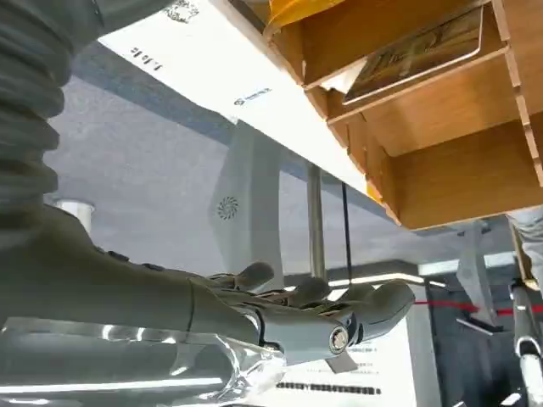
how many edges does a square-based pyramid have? eight edges
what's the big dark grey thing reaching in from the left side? it's a robot arm with a fingered hand.
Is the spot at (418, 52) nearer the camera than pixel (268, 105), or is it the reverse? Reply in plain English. Going with the spot at (418, 52).
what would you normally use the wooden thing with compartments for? it's normally used for storing and sorting small items.
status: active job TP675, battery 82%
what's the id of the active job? the active job is TP675.
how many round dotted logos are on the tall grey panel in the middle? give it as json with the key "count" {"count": 1}
